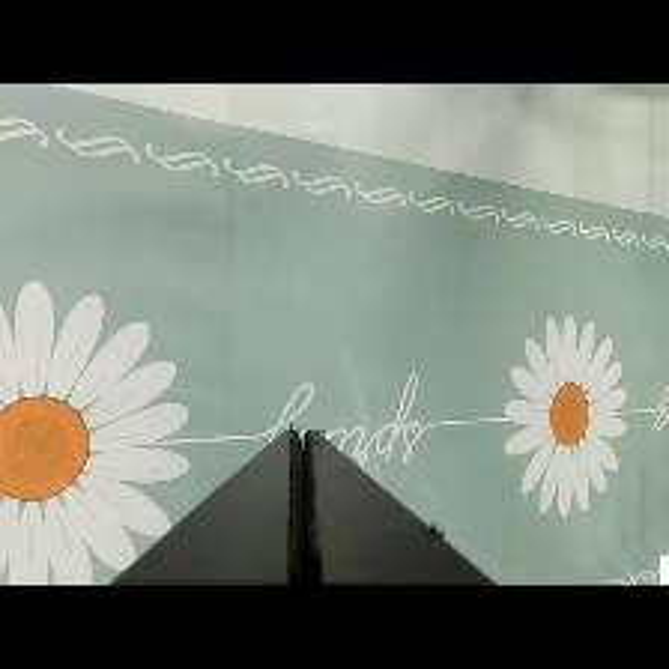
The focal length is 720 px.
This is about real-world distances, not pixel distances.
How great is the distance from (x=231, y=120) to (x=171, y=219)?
5.2 cm

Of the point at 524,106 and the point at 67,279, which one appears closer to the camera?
the point at 67,279

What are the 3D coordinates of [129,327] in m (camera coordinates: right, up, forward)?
(-0.071, 0.007, 0.280)

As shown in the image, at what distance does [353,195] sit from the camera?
343mm

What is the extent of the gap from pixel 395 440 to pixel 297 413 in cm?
6.1

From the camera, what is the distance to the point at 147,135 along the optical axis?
0.932ft

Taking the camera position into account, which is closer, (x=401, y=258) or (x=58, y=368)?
(x=58, y=368)

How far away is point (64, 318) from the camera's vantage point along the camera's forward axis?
26.6cm

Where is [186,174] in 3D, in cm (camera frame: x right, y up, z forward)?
(-5.1, 7.0, 29.4)

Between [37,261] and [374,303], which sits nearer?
[37,261]

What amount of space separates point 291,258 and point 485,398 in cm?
14.4

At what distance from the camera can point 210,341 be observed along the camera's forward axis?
300 millimetres

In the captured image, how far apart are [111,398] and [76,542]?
0.06m

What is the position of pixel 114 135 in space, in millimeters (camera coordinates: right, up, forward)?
(-76, 81, 276)

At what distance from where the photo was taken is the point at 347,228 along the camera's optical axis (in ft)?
1.12

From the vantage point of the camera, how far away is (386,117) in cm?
35.3

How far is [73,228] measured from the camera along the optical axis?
0.27 metres

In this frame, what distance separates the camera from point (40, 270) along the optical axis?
26.1 centimetres

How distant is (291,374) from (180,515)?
0.254ft

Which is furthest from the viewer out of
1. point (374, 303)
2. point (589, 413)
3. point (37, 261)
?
point (589, 413)

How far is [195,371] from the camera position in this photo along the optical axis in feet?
0.97

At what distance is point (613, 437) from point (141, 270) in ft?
1.09

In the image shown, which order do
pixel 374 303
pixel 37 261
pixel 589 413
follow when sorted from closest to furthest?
1. pixel 37 261
2. pixel 374 303
3. pixel 589 413
